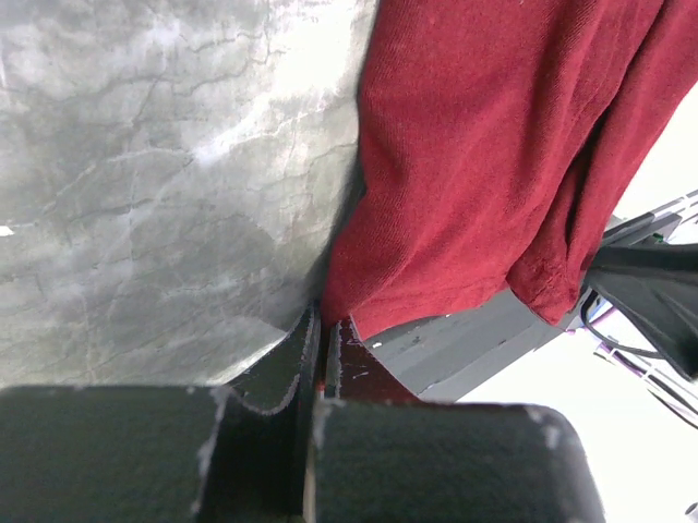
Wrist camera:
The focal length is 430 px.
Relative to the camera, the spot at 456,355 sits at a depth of 26.9 cm.
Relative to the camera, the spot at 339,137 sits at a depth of 11.4 cm.
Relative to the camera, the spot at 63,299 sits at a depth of 9.2 cm.
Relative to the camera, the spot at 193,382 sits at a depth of 13.5 cm.
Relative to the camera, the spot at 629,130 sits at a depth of 19.5 cm.
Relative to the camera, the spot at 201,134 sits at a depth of 9.0 cm.
